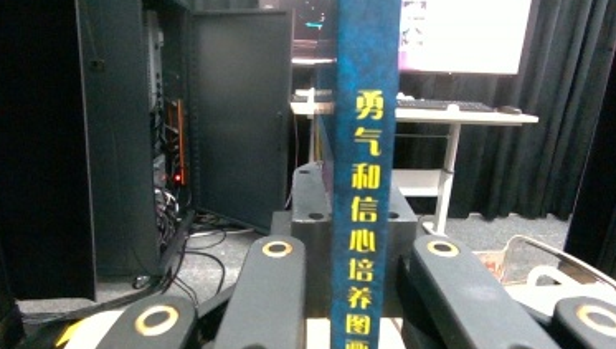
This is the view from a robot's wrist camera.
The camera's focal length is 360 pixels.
Input: The spot at pixel column 491, row 212 is how far from the camera?
Output: 2.37 meters
Input: Give the depth of the spot at pixel column 412, row 63 relative to the camera.
Output: 1.72 meters
Input: I wonder if the spot at pixel column 544, row 133 is further away from the camera than the spot at pixel column 243, row 152.
Output: yes
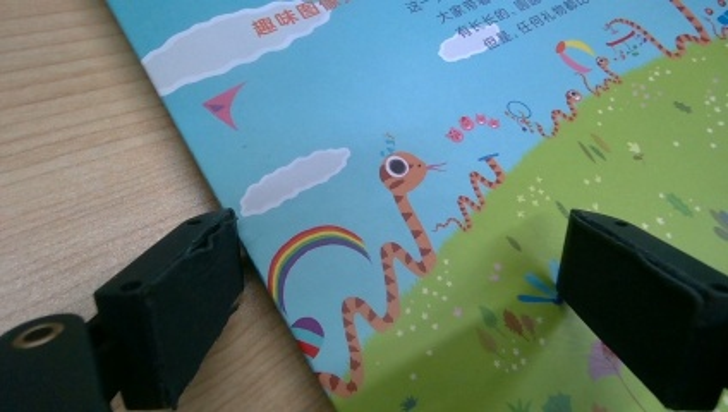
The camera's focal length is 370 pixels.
Input: The spot at pixel column 224, row 215 is how far from the camera?
Output: 0.08 meters
Input: Give the depth of the spot at pixel column 445, row 136 relative to the camera.
Output: 0.10 meters
Input: I wonder if the spot at pixel column 375, row 392 is further away from the camera than the spot at pixel column 291, row 114.
Output: no
